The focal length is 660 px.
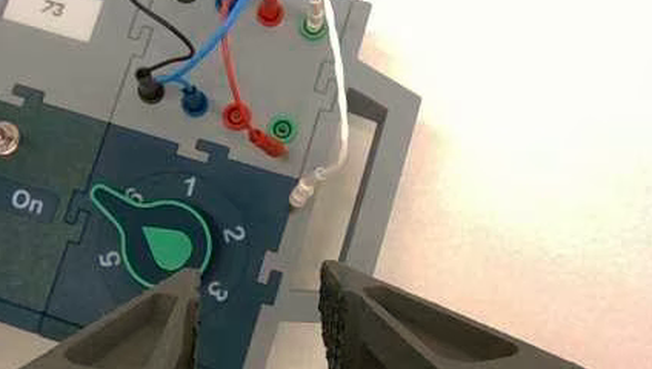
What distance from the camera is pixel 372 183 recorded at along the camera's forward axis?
0.328 meters

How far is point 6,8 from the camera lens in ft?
1.048

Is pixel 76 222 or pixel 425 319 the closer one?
pixel 425 319

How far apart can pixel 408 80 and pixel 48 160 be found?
0.227m

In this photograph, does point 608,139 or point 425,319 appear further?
point 608,139

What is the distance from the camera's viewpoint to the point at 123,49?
0.324 metres

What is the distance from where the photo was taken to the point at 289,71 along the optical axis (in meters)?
0.332

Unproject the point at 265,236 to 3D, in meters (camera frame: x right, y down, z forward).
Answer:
(-0.030, 0.025, 0.319)

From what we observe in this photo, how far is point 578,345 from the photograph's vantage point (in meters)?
0.414

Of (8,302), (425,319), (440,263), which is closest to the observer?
(425,319)

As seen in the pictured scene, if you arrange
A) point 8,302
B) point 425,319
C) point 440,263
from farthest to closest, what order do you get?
1. point 440,263
2. point 8,302
3. point 425,319

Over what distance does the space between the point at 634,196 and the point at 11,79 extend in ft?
1.212

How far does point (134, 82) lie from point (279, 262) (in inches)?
4.58

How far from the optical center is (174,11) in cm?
32.9

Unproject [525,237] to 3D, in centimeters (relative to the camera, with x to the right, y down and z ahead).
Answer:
(11.8, 3.2, 41.9)

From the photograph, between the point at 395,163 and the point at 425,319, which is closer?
the point at 425,319

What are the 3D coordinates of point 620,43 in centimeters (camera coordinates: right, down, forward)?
(18.3, -8.9, 44.2)

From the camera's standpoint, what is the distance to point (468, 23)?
434 millimetres

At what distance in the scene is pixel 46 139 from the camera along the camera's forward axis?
0.313 m

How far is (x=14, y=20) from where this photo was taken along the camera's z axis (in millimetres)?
319

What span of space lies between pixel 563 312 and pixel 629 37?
0.588ft

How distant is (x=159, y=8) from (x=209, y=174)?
0.091 m

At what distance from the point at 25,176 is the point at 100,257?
0.186ft
